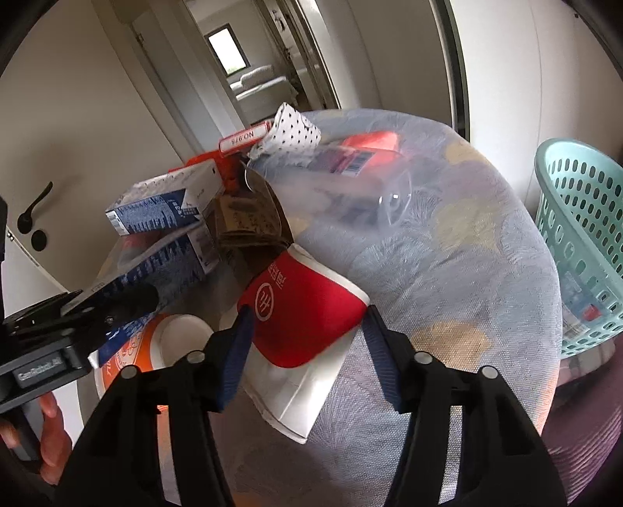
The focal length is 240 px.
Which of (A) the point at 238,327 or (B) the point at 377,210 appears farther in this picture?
(B) the point at 377,210

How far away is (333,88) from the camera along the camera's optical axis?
80.6 centimetres

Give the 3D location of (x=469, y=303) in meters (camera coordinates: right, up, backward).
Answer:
(0.080, -0.025, -0.100)

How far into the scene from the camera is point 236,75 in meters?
3.66

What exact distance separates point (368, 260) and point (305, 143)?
0.13m

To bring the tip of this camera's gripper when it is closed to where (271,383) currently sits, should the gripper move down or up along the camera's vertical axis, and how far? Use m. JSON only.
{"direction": "down", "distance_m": 0.024}

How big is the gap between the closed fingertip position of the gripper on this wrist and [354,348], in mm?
29

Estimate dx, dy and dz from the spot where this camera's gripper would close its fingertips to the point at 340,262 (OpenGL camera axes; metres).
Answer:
(0.017, 0.031, -0.014)

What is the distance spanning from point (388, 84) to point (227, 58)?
15.316 ft

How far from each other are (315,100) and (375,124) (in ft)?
8.59

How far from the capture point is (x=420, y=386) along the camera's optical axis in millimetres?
61

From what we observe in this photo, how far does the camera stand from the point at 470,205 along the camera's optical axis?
0.13m

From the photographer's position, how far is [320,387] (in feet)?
0.31

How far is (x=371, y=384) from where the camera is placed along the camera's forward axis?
0.320 feet

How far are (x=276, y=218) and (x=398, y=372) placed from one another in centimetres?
11.3

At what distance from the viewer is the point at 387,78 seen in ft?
2.22

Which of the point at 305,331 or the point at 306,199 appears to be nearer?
the point at 305,331

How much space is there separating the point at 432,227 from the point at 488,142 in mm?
534

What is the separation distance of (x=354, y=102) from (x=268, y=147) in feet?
2.95

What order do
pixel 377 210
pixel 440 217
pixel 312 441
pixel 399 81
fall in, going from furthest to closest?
pixel 399 81 > pixel 377 210 > pixel 440 217 > pixel 312 441

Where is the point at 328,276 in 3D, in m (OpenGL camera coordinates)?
(0.007, -0.010, -0.103)

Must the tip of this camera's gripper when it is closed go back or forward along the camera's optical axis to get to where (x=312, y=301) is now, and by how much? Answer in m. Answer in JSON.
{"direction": "back", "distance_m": 0.028}

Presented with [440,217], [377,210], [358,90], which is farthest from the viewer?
[358,90]

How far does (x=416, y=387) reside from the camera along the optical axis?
62mm

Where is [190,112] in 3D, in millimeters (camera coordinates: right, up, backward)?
(-1096, 1280, -1703)

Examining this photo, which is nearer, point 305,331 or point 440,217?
point 305,331

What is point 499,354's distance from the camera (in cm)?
7.9
